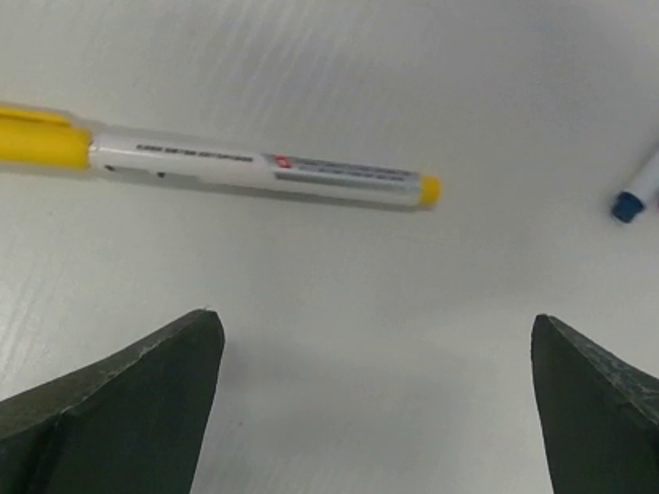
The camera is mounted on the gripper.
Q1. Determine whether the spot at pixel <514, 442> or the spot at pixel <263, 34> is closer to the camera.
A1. The spot at pixel <263, 34>, I think.

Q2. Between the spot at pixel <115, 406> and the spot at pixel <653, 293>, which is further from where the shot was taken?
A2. The spot at pixel <653, 293> sits farther back.

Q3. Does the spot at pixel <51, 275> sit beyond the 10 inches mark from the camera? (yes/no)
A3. no

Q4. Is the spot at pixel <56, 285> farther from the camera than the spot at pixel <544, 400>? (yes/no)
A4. yes

